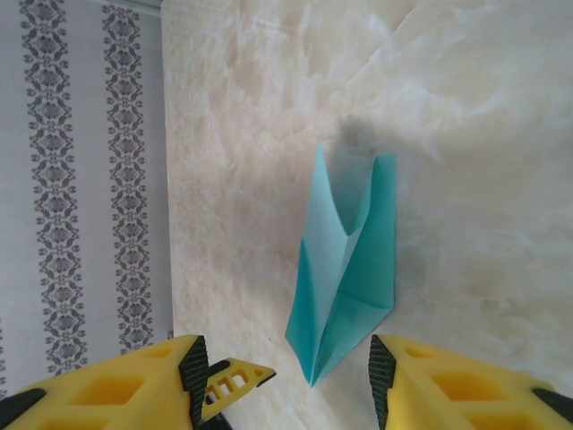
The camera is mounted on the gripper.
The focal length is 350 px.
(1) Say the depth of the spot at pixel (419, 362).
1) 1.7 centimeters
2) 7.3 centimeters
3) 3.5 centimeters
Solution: 2
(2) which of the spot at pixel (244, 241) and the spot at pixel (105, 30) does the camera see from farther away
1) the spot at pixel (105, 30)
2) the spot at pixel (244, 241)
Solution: 1
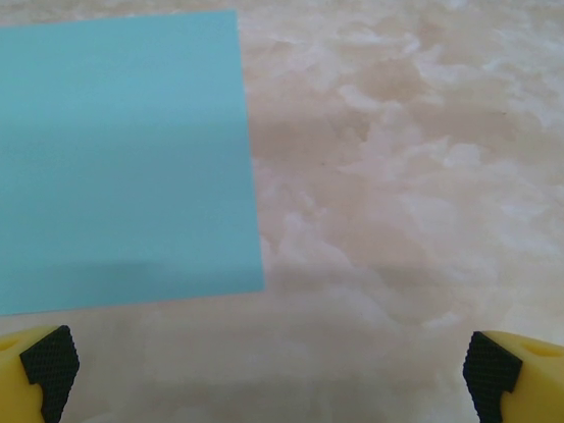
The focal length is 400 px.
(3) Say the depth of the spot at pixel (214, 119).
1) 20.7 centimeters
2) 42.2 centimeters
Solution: 1
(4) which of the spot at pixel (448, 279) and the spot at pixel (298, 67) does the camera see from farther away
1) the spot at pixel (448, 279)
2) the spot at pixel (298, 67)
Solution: 2
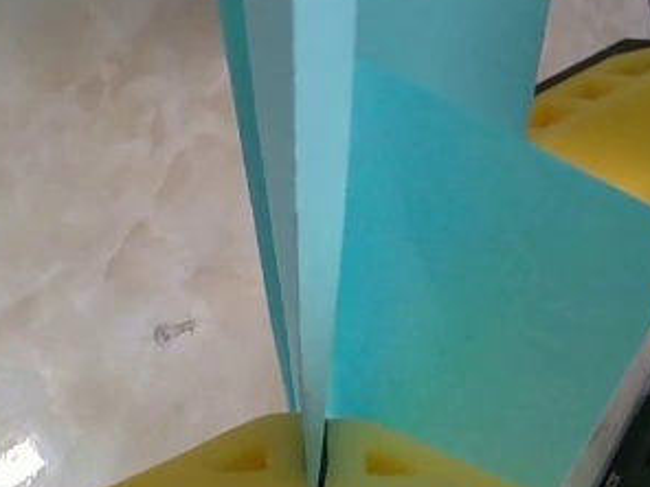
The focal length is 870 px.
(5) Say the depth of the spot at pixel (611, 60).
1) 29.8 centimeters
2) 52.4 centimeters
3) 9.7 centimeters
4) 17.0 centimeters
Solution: 4
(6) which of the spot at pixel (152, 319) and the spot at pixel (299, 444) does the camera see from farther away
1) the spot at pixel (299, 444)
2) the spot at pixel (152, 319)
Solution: 2
